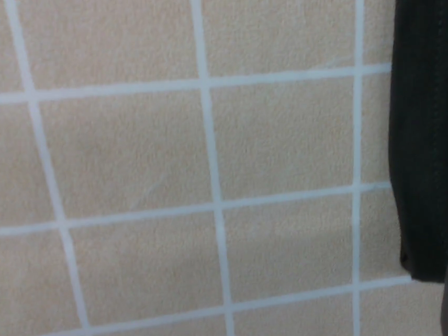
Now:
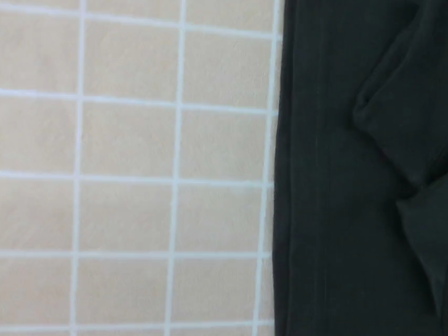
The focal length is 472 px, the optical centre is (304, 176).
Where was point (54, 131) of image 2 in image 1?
out of view
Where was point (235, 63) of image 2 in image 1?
out of view
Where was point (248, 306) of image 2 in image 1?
out of view
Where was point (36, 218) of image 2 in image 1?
out of view
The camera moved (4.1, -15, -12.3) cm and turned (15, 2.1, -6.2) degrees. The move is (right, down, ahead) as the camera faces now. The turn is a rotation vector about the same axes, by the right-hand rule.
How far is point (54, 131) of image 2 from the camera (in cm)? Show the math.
Same point in image 1: out of view, so can't triangulate
Depth ≈ 23.5 cm
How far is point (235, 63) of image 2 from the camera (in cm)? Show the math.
Same point in image 1: out of view, so can't triangulate
Depth ≈ 24.9 cm
